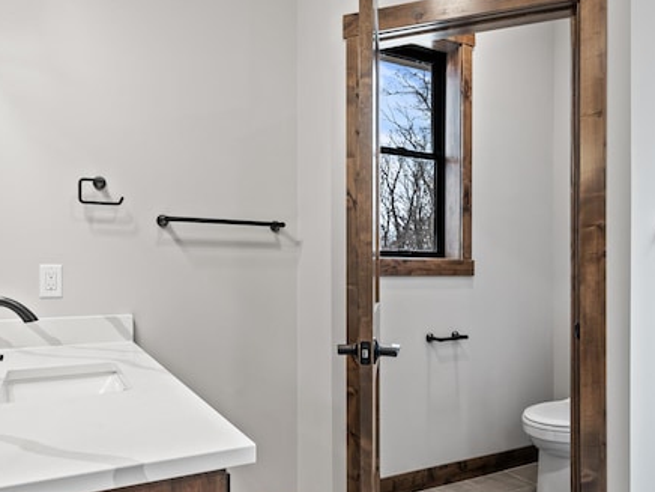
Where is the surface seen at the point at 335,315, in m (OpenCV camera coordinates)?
(0.03, 0.29, 2.05)

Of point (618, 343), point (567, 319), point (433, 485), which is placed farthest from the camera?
point (567, 319)

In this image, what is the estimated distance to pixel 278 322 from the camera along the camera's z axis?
7.32ft

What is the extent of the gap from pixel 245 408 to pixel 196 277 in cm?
63

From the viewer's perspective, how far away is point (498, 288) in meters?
2.88

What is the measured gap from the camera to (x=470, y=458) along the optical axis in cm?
273

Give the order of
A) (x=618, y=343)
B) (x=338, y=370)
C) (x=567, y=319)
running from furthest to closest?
(x=567, y=319) > (x=338, y=370) > (x=618, y=343)

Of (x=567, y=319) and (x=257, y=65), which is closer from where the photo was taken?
(x=257, y=65)

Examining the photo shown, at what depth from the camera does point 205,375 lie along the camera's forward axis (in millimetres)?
2040

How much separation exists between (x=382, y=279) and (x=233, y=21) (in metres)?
1.38

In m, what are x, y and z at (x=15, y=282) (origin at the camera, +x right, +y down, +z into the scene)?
(-1.12, 0.13, 1.66)

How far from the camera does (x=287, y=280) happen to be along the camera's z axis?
2260mm

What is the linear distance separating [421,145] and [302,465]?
180 centimetres

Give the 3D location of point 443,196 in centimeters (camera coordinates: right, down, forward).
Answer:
(65, -27, 288)

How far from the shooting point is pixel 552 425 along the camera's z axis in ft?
7.53

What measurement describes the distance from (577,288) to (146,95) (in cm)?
177

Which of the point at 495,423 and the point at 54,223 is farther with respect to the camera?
the point at 495,423

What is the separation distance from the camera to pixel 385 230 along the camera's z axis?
2.70 m

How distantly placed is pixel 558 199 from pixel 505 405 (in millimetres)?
1269

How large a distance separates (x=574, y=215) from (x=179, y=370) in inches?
63.1

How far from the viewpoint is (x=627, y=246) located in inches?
66.3

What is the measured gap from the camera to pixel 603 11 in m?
1.73

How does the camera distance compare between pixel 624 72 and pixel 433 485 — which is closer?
pixel 624 72
